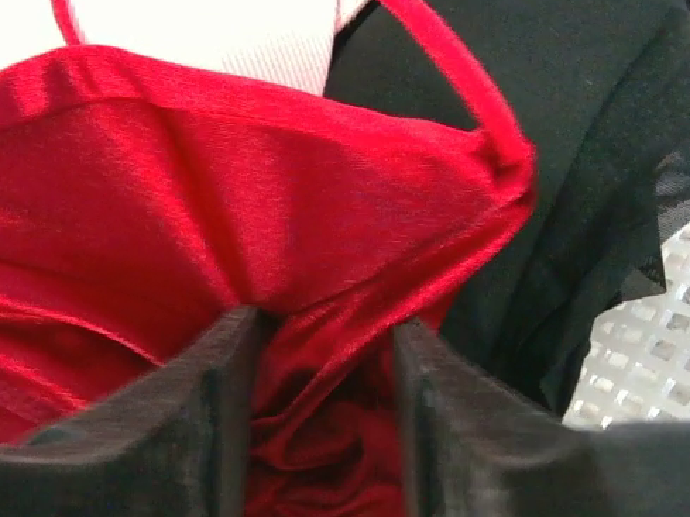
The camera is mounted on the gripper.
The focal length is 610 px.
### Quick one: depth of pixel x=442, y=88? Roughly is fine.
15 cm

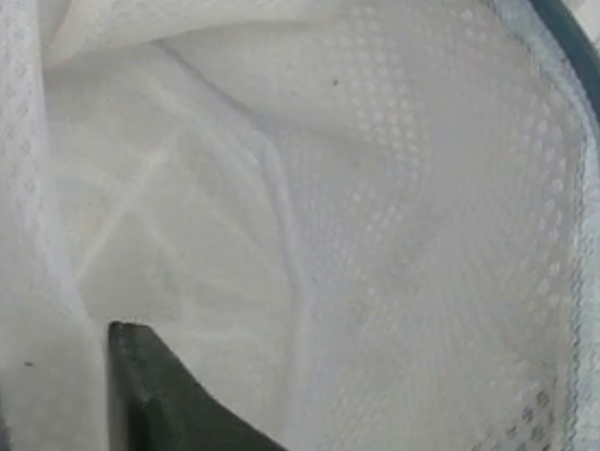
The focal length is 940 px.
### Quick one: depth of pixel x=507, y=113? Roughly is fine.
20 cm

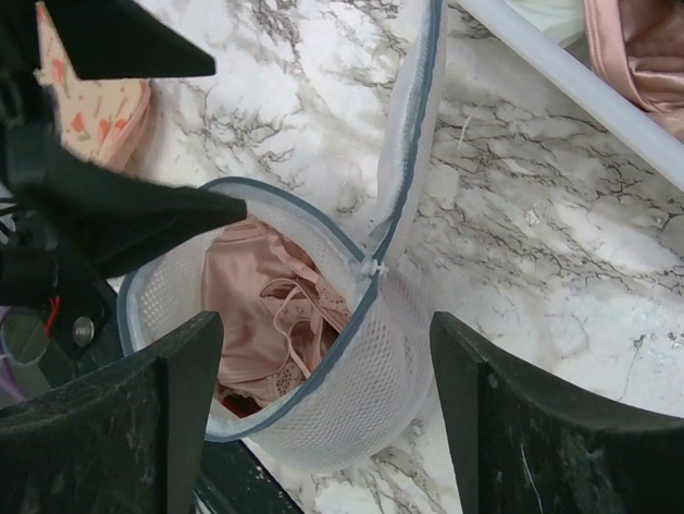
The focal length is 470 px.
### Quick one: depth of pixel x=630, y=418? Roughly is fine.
7 cm

